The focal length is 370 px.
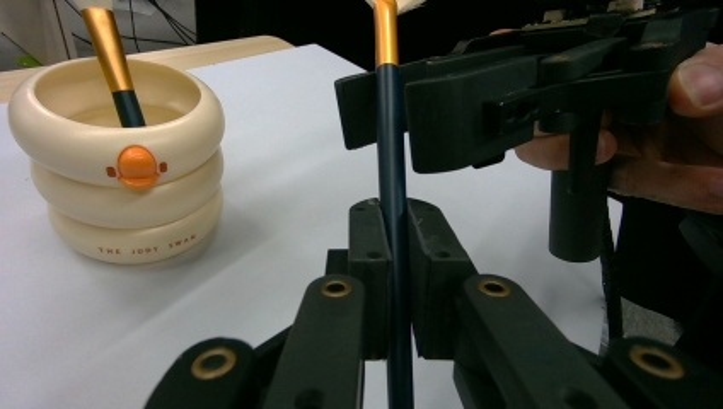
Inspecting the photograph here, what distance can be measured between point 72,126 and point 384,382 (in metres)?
0.213

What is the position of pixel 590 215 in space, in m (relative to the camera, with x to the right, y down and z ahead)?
(0.126, 0.006, 0.203)

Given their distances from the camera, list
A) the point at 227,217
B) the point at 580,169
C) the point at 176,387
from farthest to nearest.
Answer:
1. the point at 227,217
2. the point at 580,169
3. the point at 176,387

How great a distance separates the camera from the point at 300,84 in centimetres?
48.5

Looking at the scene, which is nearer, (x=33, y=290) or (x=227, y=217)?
(x=33, y=290)

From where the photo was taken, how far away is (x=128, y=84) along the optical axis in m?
0.220

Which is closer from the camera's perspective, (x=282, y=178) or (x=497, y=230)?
(x=282, y=178)

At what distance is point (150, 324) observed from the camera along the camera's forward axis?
0.212 meters

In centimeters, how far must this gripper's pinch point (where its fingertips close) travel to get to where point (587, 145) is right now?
8.3

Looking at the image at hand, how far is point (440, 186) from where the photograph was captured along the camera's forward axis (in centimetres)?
39.2

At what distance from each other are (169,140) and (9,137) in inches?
8.07

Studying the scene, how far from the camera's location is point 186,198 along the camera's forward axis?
0.218 metres

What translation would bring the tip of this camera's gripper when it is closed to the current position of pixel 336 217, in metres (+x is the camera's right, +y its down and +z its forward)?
(-0.031, 0.003, 0.204)

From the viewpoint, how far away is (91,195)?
0.192 m

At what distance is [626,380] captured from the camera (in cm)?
5.3

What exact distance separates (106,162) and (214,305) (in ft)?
0.341

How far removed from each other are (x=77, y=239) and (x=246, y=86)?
28.2cm

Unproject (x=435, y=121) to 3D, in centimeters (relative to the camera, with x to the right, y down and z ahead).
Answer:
(1.8, -2.1, 9.1)

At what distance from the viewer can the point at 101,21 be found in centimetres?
20.8

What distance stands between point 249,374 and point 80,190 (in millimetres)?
190

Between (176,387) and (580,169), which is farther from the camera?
(580,169)

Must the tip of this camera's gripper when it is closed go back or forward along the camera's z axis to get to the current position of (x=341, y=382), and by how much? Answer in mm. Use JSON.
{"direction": "back", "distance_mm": 64}

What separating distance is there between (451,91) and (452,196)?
0.304 m

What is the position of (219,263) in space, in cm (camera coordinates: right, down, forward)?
(-9.8, 4.0, 25.3)

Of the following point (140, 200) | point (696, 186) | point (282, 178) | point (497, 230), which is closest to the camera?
point (696, 186)

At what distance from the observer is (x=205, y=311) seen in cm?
22.6

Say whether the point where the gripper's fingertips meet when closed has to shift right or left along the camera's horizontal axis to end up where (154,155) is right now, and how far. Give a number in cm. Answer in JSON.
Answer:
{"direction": "left", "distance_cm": 11.3}
